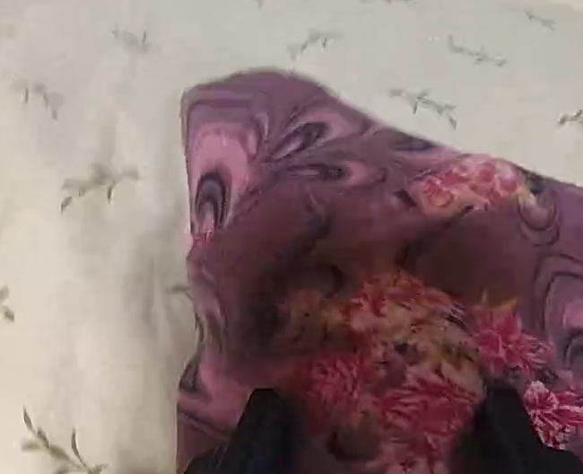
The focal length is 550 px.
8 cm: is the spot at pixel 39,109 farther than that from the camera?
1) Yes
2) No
1
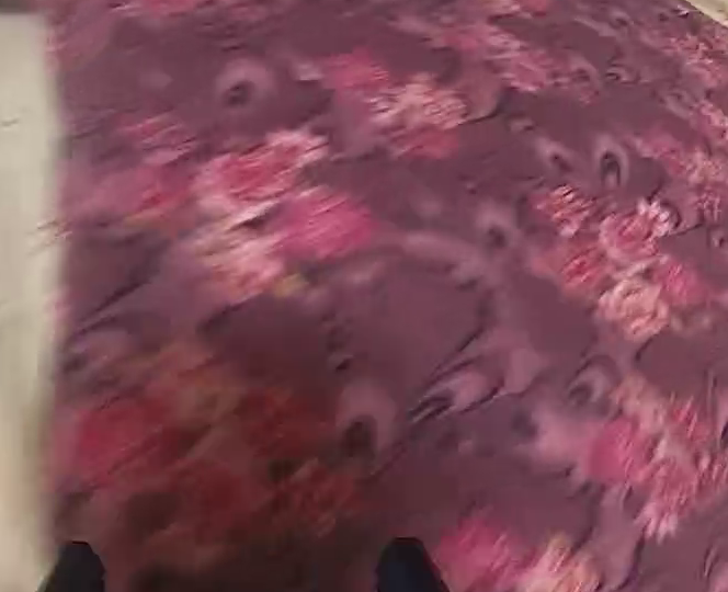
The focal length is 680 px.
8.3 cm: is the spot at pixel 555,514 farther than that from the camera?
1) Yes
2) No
1
